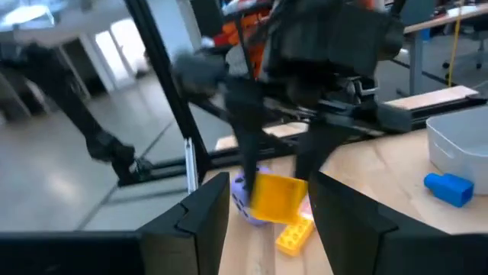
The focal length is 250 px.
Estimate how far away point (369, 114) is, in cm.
18.6
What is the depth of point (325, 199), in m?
0.087
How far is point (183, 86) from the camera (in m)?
0.175
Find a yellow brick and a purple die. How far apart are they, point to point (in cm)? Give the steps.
Yellow brick: at (295, 234), depth ≈ 39.5 cm
Purple die: at (238, 190), depth ≈ 44.2 cm
Difference across the image ≈ 11.0 cm
Depth difference = 44.2 - 39.5 = 4.7 cm
Distance = √(difference across the image² + depth difference²) = √(11.0² + 4.7²) = 12.0 cm
